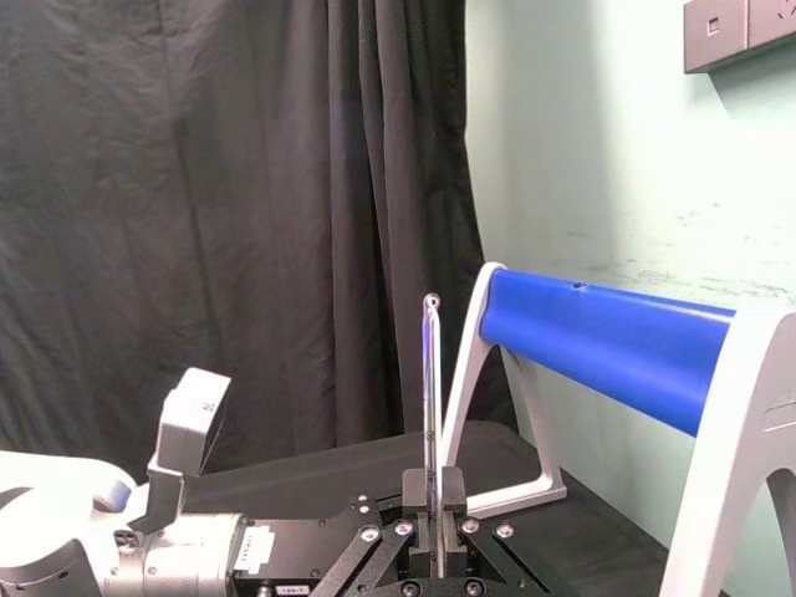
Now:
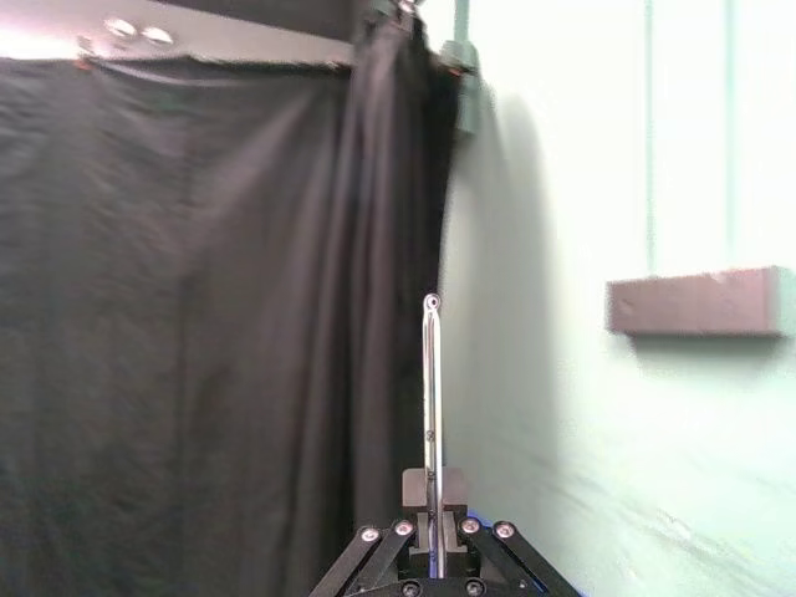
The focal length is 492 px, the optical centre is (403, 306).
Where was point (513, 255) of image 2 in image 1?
[550, 30]
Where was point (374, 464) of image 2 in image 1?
[409, 286]
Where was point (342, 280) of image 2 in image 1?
[349, 91]
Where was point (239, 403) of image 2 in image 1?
[261, 253]
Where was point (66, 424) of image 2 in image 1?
[95, 297]
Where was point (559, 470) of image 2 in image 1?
[620, 271]
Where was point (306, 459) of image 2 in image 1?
[338, 297]
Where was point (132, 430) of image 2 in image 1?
[160, 295]
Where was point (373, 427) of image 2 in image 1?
[403, 245]
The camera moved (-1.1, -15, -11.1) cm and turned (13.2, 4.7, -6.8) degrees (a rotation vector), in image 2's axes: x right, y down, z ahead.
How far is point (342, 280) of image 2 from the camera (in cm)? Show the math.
Match in image 1: (349, 91)
Lens distortion: small
Without the rotation = (349, 91) rotated by (-13.2, -4.7, 6.8) degrees = (331, 207)
Shift in y = 207 - 280 = -73 px
Pixels from centre = 207 - 306 = -99 px
Depth = (focal length * move down - pixels from centre * move ahead) / shift = (492 * (-15) - (-99) * (-11.1)) / (-73) = (-7380 - 1098.9) / (-73) = -8478.9 / (-73) = 116.1 cm
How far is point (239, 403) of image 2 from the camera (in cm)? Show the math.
Match in image 1: (261, 253)
Lens distortion: small
Without the rotation = (261, 253) rotated by (-13.2, -4.7, 6.8) degrees = (217, 347)
Shift in y = 347 - 403 = -56 px
Pixels from centre = 347 - 306 = 41 px
Depth = (focal length * move down - pixels from centre * move ahead) / shift = (492 * (-15) - 41 * (-11.1)) / (-56) = (-7380 - (-455.1)) / (-56) = -6924.9 / (-56) = 123.7 cm
